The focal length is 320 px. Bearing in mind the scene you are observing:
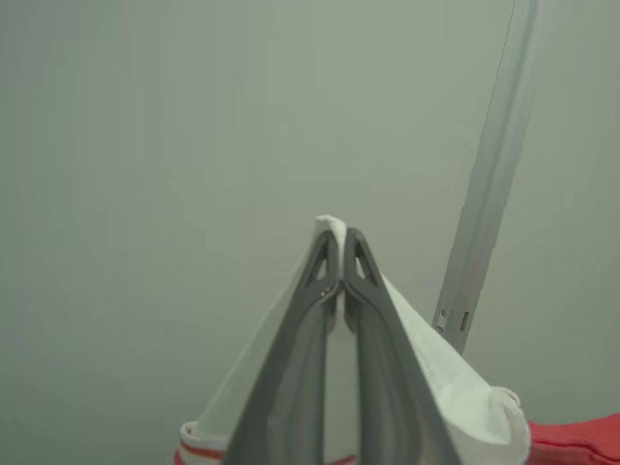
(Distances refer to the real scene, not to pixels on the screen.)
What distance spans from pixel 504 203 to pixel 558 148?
0.127 meters

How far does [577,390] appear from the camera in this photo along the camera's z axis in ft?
1.949

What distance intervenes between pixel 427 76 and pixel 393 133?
92 mm

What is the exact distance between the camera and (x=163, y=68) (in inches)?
14.72

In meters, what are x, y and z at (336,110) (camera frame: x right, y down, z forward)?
(0.035, -0.164, 0.413)

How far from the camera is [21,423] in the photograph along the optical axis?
1.413ft

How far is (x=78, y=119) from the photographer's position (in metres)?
0.372

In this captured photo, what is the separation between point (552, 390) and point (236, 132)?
2.430ft

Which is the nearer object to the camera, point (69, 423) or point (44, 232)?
point (44, 232)

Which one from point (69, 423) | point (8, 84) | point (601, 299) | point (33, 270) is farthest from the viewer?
point (601, 299)

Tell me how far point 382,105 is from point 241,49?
194 mm

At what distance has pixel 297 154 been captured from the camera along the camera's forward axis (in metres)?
0.419

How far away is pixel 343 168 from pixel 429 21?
9.03 inches

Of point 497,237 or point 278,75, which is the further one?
point 497,237

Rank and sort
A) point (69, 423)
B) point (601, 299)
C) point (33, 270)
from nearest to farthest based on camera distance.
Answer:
point (33, 270), point (69, 423), point (601, 299)

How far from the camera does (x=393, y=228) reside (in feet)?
1.523

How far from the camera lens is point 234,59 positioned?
1.253 ft

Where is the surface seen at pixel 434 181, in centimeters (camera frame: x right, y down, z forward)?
(18.7, -7.6, 46.0)

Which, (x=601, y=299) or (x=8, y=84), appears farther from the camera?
(x=601, y=299)

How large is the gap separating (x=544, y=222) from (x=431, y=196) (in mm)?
219

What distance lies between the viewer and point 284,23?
379 mm

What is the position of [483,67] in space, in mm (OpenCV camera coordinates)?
(251, -240, 429)

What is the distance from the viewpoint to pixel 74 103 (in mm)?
368
